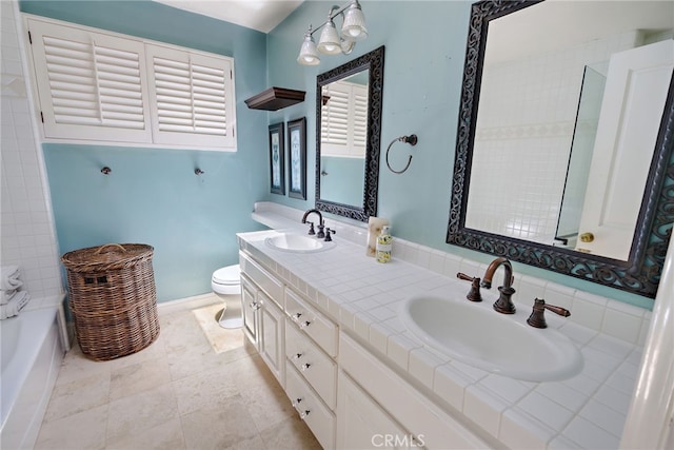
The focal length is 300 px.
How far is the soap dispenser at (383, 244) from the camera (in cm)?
145.3
